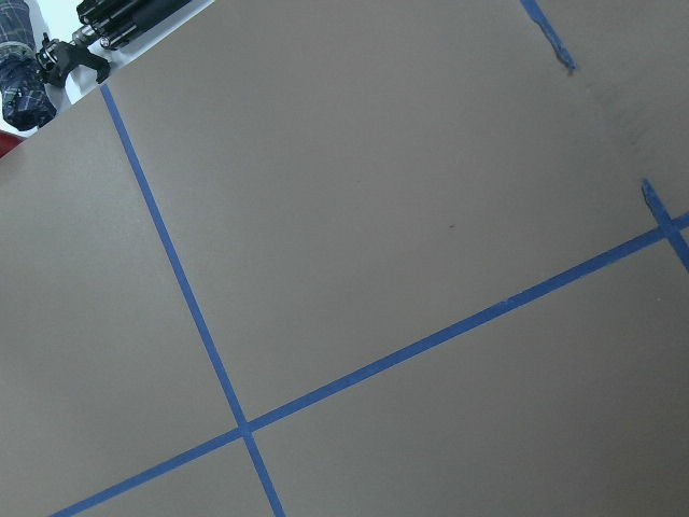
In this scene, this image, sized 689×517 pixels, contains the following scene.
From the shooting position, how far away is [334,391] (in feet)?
1.49

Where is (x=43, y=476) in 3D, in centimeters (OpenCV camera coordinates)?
(-32.9, 23.5, 54.3)

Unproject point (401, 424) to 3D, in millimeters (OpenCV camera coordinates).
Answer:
(49, 142, 436)

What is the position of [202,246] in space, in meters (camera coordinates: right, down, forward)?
(-0.142, -0.015, 0.501)

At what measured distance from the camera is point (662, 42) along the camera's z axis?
0.39 meters

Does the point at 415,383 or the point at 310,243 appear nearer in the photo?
the point at 415,383

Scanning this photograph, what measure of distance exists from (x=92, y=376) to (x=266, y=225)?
0.25m

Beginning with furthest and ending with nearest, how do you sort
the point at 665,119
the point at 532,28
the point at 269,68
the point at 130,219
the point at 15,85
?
the point at 15,85 > the point at 130,219 > the point at 269,68 > the point at 532,28 > the point at 665,119

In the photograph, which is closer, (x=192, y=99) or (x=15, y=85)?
(x=192, y=99)

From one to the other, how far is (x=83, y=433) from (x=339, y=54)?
1.540 feet

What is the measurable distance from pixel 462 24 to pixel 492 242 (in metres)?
0.19

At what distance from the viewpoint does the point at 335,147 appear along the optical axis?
0.47 meters

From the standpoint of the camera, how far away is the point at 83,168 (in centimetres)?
54.9

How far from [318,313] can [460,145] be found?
0.20 meters

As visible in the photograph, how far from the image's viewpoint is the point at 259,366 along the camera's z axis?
0.48 metres

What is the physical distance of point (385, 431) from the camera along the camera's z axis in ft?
1.44

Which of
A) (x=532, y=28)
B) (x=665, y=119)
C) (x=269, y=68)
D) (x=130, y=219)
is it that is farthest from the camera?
(x=130, y=219)

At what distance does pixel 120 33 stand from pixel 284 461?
553mm

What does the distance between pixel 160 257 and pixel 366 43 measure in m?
0.29

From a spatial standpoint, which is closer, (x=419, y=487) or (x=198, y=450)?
(x=419, y=487)

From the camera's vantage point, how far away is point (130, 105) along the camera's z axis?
1.756 feet

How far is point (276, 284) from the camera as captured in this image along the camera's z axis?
0.48 m

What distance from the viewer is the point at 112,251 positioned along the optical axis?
53.2 centimetres
